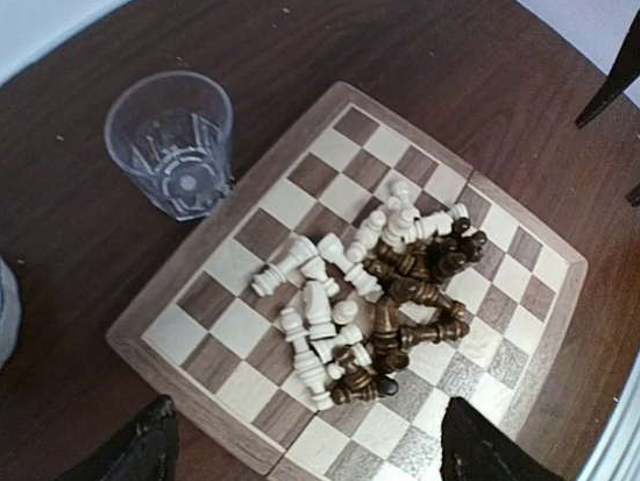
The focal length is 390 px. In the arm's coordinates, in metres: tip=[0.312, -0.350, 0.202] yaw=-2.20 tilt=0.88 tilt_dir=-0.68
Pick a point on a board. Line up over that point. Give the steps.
Board: at (197, 333)
Going straight down, the gripper lands at: (294, 406)
Offset right in the image ≈ -0.066 m
Offset up in the image ≈ 0.045 m
Image right, in the arm's axes = (cos(yaw), sin(yaw)) = (cos(-2.20), sin(-2.20)) = (-0.589, -0.808)
Image up, in the arm's axes = (-sin(yaw), cos(yaw)) = (0.808, -0.589)
Move = offset right × image right + offset up × image up = -0.066 × (-0.589, -0.808) + 0.045 × (0.808, -0.589) = (0.075, 0.027) m
New position = tip + move = (0.312, -0.350) + (0.075, 0.027) = (0.387, -0.323) m
Distance to move = √(0.075² + 0.027²) = 0.080 m
Lined up already (within 0.02 m)? 0.080 ≥ 0.02, so no
